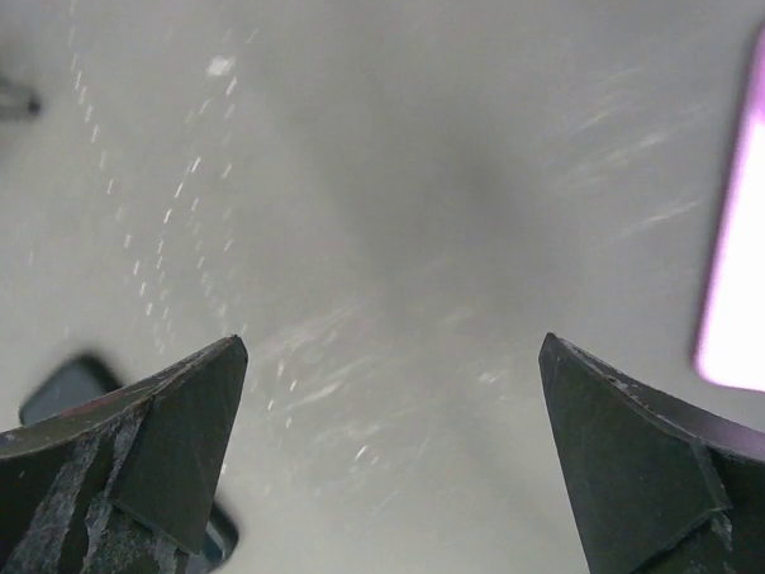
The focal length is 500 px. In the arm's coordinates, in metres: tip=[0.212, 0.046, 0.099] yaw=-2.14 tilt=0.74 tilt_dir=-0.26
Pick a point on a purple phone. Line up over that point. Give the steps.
Purple phone: pixel (758, 294)
Where the gripper would land: (445, 291)
Offset right in the image: about 0.129 m
Offset up in the image: about 0.008 m
Image right, in the arm's axes = (cos(yaw), sin(yaw)) = (cos(-2.14), sin(-2.14)) = (-0.539, -0.842)
Image up, in the arm's axes = (-sin(yaw), cos(yaw)) = (0.842, -0.539)
Move = offset right * image right + offset up * image up = 0.129 * (-0.539, -0.842) + 0.008 * (0.842, -0.539) = (-0.063, -0.113) m
Goal = tip + move = (0.212, 0.046) + (-0.063, -0.113) = (0.149, -0.067) m
Distance to move = sqrt((-0.063)^2 + (-0.113)^2) = 0.129 m
Already lined up (within 0.02 m)? 0.129 >= 0.02, so no
